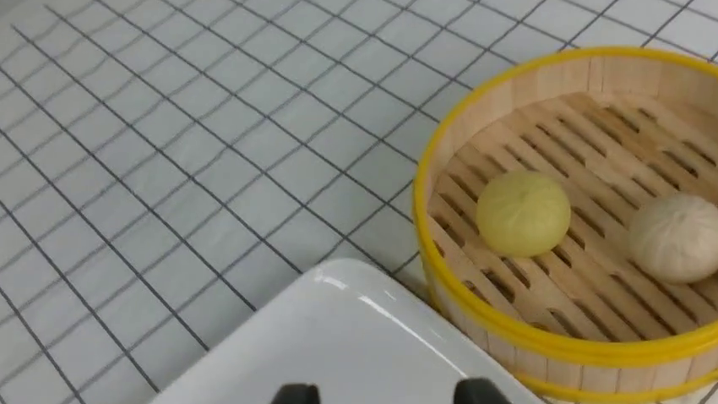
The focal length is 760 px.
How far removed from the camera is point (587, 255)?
46.1 cm

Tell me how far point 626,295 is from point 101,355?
0.343m

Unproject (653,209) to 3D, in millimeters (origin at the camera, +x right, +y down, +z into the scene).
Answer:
(165, 4, 434)

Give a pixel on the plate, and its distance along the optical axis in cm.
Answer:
(346, 328), 48.7 cm

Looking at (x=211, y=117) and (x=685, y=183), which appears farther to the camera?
(x=211, y=117)

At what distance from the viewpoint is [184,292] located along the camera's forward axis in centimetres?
54.0

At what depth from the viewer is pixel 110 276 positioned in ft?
1.849

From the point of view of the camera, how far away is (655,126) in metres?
0.512

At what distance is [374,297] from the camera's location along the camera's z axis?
49.4 cm

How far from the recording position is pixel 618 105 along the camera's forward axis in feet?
1.739

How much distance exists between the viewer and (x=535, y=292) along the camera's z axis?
452mm

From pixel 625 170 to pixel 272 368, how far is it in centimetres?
25.9

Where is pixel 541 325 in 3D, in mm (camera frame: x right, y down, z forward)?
(105, 71, 439)

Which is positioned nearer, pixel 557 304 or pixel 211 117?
pixel 557 304

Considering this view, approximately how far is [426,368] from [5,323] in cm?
31.5

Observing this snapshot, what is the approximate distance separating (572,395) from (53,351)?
349 mm

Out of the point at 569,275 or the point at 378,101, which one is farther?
the point at 378,101

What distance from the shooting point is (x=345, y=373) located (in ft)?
1.536
